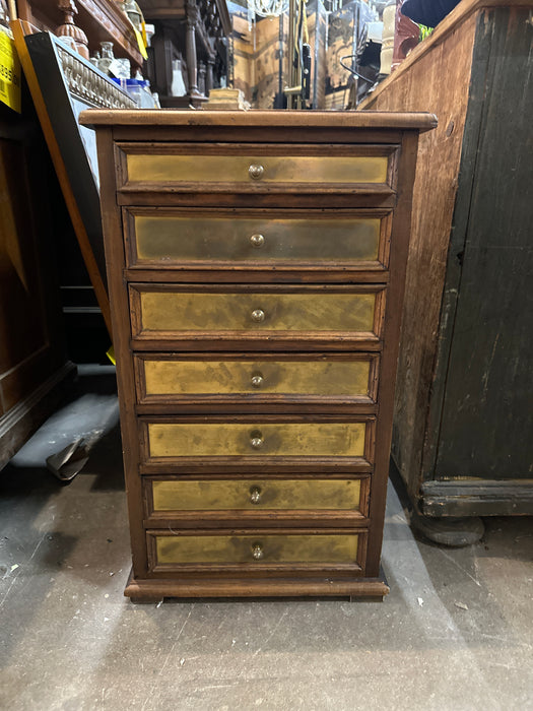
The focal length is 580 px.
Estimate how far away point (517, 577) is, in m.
1.079
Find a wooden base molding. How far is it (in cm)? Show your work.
Location: (254, 587)
Edges: (124, 591), (388, 587)
Apparent size = √((388 - 124)² + (591 - 587)²) = 264 px
Actual size ≈ 46.0 cm
Depth = focal length · actual size / apparent size = 580 · 46.0 / 264 = 101.1 cm
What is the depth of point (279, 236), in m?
0.842
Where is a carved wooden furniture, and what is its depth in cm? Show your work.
Location: (256, 342)
Edges: (256, 115), (256, 594)
Apparent size = 594 - 115 = 479 px
Actual size ≈ 73.4 cm
Depth = focal length · actual size / apparent size = 580 · 73.4 / 479 = 88.9 cm
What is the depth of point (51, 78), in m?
1.194
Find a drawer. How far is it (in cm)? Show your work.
Location: (255, 168)
Edges: (121, 166), (393, 168)
Apparent size = √((393 - 121)² + (168 - 166)²) = 272 px
Actual size ≈ 38.4 cm
Depth = focal length · actual size / apparent size = 580 · 38.4 / 272 = 81.9 cm
